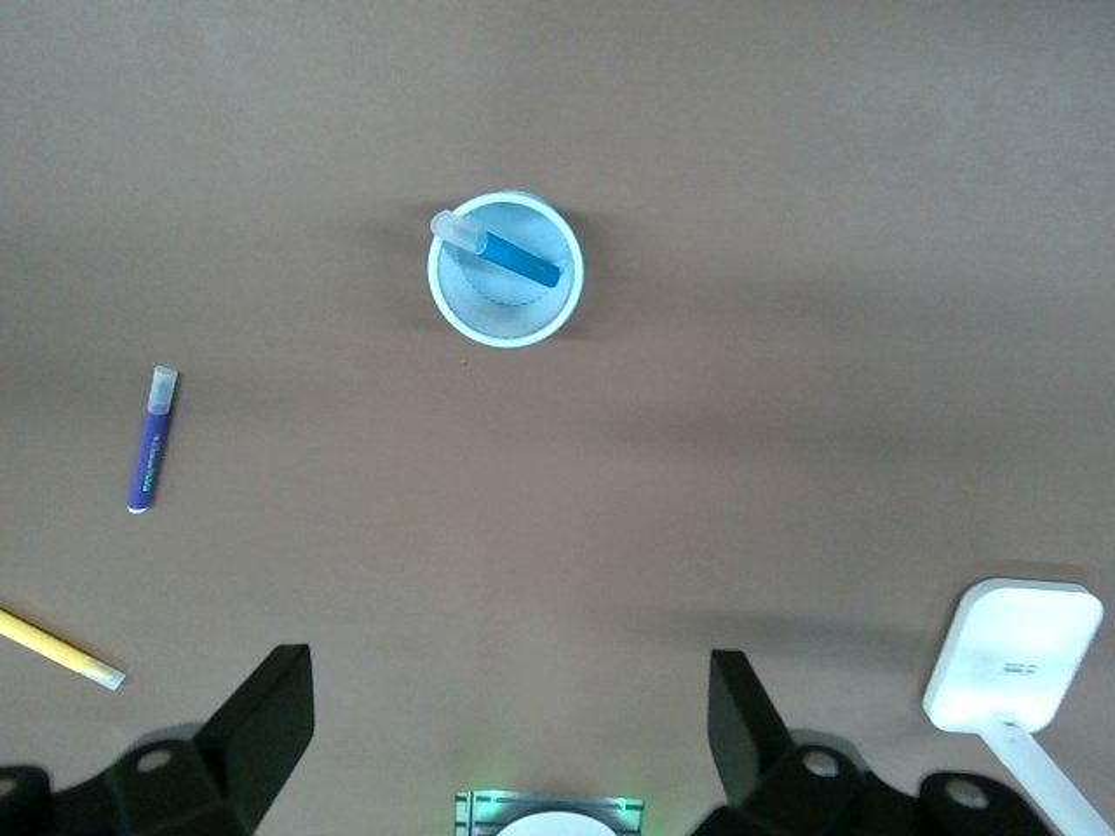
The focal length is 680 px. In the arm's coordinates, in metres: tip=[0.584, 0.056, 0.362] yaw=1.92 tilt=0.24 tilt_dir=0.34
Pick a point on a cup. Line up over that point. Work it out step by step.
Cup: pixel (506, 323)
Spot straight below the gripper: (543, 329)
Error right in the image ≈ -0.023 m
Error up in the image ≈ 0.017 m
Image right, in the arm's axes = (cos(yaw), sin(yaw)) = (cos(1.92), sin(1.92)) = (-0.342, 0.940)
Image up, in the arm's axes = (-sin(yaw), cos(yaw)) = (-0.940, -0.342)
Move = error right · image right + error up · image up = -0.023 · (-0.342, 0.940) + 0.017 · (-0.940, -0.342) = (-0.008, -0.027) m
Goal = tip + move = (0.584, 0.056) + (-0.008, -0.027) = (0.576, 0.029) m
Length of the move = √((-0.008)² + (-0.027)²) = 0.028 m
Lined up already (within 0.02 m)? 0.028 ≥ 0.02, so no
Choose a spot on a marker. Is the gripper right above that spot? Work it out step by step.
Marker: pixel (513, 255)
Spot straight below the gripper: (543, 329)
Error right in the image ≈ -0.015 m
Error up in the image ≈ 0.063 m
Image right, in the arm's axes = (cos(yaw), sin(yaw)) = (cos(1.92), sin(1.92)) = (-0.342, 0.940)
Image up, in the arm's axes = (-sin(yaw), cos(yaw)) = (-0.940, -0.342)
Move = error right · image right + error up · image up = -0.015 · (-0.342, 0.940) + 0.063 · (-0.940, -0.342) = (-0.054, -0.036) m
Goal = tip + move = (0.584, 0.056) + (-0.054, -0.036) = (0.530, 0.020) m
Length of the move = √((-0.054)² + (-0.036)²) = 0.065 m
Lined up (within 0.02 m)? 0.065 ≥ 0.02, so no
